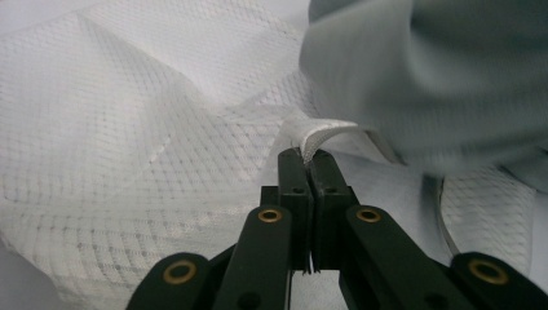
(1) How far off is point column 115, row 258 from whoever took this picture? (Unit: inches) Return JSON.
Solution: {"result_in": 5.7}
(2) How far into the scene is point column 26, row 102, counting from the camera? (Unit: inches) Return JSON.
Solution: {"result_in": 7.8}
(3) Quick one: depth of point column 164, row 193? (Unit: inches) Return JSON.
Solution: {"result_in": 6.6}
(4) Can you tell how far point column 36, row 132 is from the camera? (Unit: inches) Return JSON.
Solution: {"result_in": 7.3}
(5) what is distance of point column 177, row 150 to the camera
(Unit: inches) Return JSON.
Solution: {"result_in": 7.3}
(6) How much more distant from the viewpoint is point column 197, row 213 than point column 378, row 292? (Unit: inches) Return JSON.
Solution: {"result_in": 4.3}
